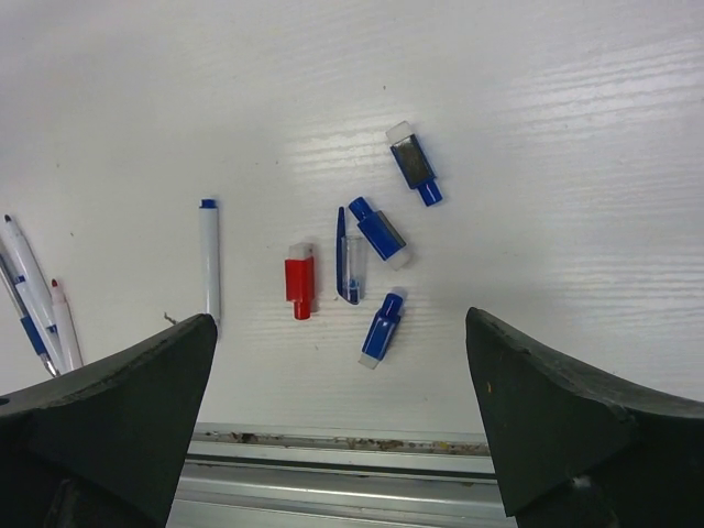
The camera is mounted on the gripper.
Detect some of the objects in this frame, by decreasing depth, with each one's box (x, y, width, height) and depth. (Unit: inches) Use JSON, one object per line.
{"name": "blue pen", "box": [0, 255, 59, 122], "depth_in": 12.1}
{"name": "white marker", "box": [14, 275, 52, 99], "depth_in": 12.1}
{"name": "white marker", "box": [4, 215, 51, 114], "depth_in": 12.0}
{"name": "white marker", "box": [52, 279, 32, 93], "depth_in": 11.9}
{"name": "white marker", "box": [199, 199, 22, 128], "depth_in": 10.1}
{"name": "blue pen", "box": [336, 207, 30, 98], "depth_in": 9.0}
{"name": "blue glue bottle", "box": [359, 293, 45, 77], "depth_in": 8.7}
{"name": "blue glue bottle", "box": [349, 197, 62, 74], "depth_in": 8.3}
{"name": "blue glue bottle", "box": [386, 121, 57, 86], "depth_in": 7.9}

